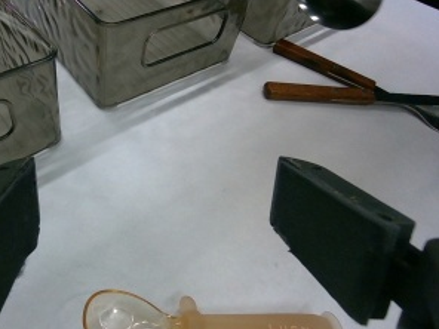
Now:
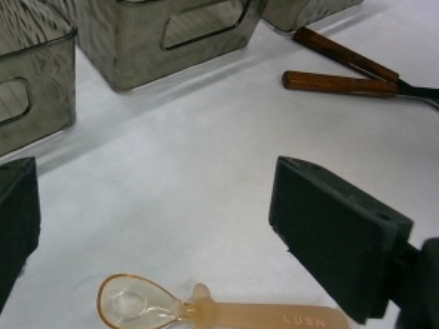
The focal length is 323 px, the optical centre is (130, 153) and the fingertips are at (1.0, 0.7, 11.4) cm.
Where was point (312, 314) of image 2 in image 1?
[297, 323]
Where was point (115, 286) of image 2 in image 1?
[100, 302]
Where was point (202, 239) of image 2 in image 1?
[188, 251]
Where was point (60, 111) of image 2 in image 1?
[45, 130]
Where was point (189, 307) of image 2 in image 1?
[176, 320]
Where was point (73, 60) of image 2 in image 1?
[55, 79]
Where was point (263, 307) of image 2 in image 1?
[249, 317]
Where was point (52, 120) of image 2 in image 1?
[38, 139]
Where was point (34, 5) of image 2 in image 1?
[18, 27]
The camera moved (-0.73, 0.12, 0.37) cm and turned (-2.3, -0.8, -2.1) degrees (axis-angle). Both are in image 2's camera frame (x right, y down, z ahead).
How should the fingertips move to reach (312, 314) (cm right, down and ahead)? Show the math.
Match in image 1: (297, 323)
Lens distortion: small
With the camera's turn undone = (297, 323) rotated by (2.3, 0.8, 2.1) degrees = (293, 314)
Shift in x = 293 - 312 = -19 px
Pixels from centre = 293 - 130 = 163 px
Depth = (focal length · move right - pixels from centre · move ahead) / shift = (323 · (-0.73) - 163 · 0.37) / (-19) = (-235.79 - 60.31) / (-19) = -296.1 / (-19) = 15.6 cm
Right of the camera ≈ 8.9 cm
Down from the camera ≈ 7.9 cm
Offset = (right, down, depth) - fingertips = (8.9, 7.9, 15.6) - (1.0, 0.7, 11.4) = (7.9, 7.2, 4.2) cm
Between the fingers? no
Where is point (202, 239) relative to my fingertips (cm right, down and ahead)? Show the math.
Match in image 1: (188, 251)
Lens distortion: small
With the camera's turn undone = (188, 251) rotated by (2.3, 0.8, 2.1) degrees = (189, 239)
Shift in x = 189 - 202 = -13 px
Pixels from centre = 189 - 130 = 59 px
Depth = (focal length · move right - pixels from centre · move ahead) / shift = (323 · (-0.73) - 59 · 0.37) / (-13) = (-235.79 - 21.83) / (-13) = -257.62 / (-13) = 19.8 cm
Right of the camera = (x - centre x) · depth / focal length = (202 - 130) · 19.8 / 323 = 4.4 cm
Down from the camera = (y - centre y) · depth / focal length = (239 - 153) · 19.8 / 323 = 5.3 cm
Offset = (right, down, depth) - fingertips = (4.4, 5.3, 19.8) - (1.0, 0.7, 11.4) = (3.4, 4.6, 8.4) cm
Between the fingers? no
